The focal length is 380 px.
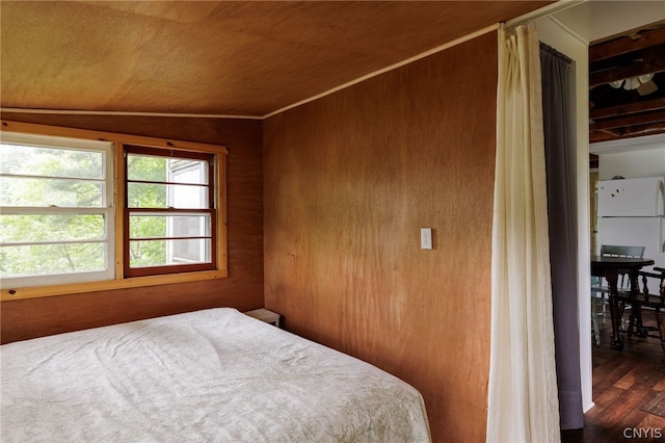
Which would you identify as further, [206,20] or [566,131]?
[566,131]

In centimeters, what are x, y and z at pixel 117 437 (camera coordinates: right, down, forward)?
(-69, 69, 124)

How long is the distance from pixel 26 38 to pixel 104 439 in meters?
1.46

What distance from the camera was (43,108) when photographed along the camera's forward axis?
7.91 ft

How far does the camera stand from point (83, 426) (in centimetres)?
130

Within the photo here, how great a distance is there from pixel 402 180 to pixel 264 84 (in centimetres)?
104

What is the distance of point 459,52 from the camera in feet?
6.24

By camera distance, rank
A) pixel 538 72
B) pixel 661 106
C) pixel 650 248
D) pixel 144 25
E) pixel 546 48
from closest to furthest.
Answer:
pixel 144 25 < pixel 538 72 < pixel 546 48 < pixel 661 106 < pixel 650 248

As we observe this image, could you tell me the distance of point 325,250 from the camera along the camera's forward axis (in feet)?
8.95

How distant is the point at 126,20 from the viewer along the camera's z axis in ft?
4.55

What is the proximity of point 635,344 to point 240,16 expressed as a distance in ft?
14.8

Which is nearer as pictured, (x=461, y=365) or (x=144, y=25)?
(x=144, y=25)

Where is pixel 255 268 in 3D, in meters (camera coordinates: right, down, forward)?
(-0.67, 0.41, 3.32)

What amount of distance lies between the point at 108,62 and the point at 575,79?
2.69 meters

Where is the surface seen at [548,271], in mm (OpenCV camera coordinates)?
(946, 221, 1687)

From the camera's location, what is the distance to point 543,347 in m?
1.66

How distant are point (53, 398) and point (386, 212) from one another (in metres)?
1.76

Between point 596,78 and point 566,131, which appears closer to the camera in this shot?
point 566,131

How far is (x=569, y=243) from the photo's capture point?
2.15m

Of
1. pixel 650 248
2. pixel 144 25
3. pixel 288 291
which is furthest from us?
pixel 650 248

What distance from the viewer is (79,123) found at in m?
2.54

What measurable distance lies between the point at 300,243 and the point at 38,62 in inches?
72.9

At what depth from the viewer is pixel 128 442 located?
121cm
